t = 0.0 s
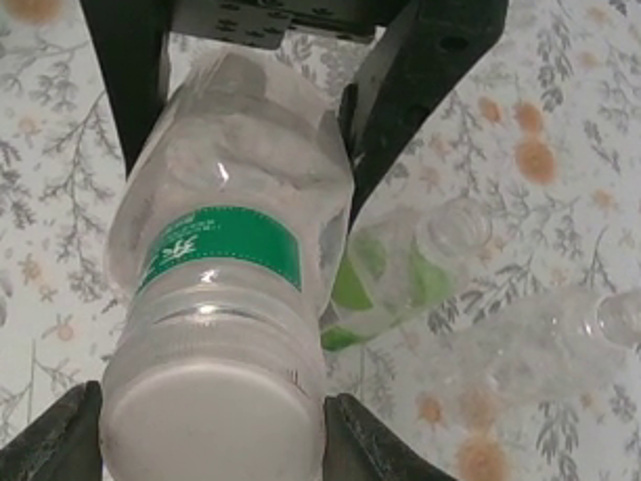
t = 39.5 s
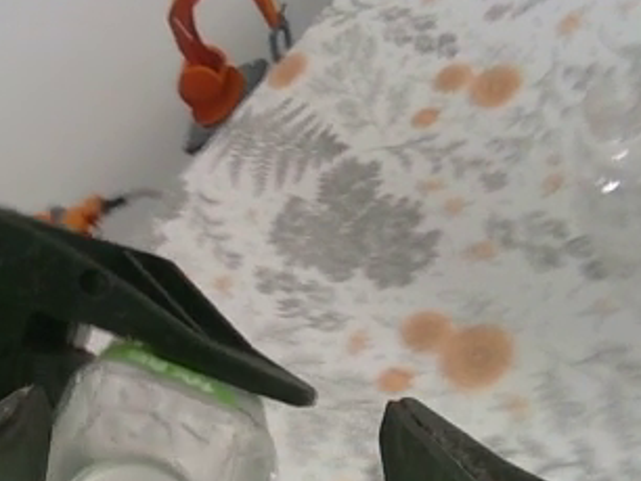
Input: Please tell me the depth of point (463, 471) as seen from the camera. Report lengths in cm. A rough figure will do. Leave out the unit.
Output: 10
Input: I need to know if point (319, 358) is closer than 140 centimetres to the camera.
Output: Yes.
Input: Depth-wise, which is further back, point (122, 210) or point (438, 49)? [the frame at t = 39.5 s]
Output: point (122, 210)
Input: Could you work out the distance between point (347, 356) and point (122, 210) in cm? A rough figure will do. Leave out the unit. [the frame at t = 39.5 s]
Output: 36
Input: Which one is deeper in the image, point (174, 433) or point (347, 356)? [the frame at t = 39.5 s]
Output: point (347, 356)
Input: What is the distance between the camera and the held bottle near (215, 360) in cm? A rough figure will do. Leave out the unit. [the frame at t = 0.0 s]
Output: 13
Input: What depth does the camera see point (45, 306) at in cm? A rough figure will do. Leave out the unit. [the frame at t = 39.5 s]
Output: 22
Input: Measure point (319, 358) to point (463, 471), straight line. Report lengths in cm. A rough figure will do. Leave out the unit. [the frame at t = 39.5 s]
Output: 49
